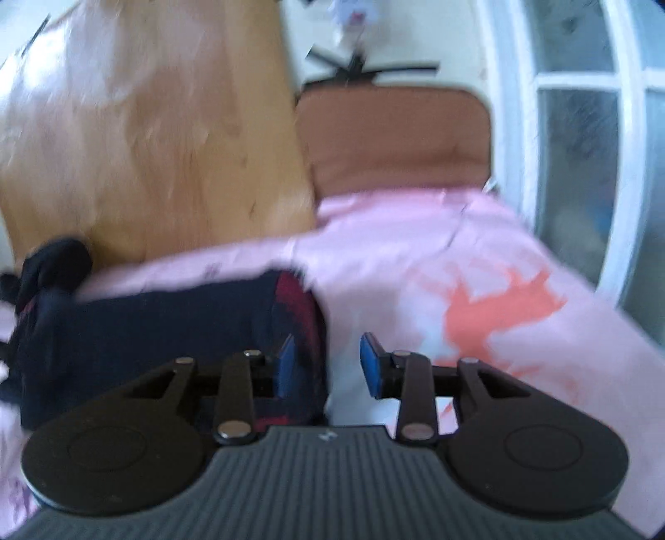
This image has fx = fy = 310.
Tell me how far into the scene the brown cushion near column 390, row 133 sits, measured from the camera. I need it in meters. 0.478
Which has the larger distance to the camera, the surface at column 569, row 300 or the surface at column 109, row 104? surface at column 109, row 104
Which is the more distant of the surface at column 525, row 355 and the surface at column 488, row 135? surface at column 488, row 135
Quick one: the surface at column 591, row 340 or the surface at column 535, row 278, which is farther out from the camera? surface at column 535, row 278
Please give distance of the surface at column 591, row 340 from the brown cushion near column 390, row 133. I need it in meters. 0.429
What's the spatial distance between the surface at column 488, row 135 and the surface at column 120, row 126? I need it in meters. 0.679
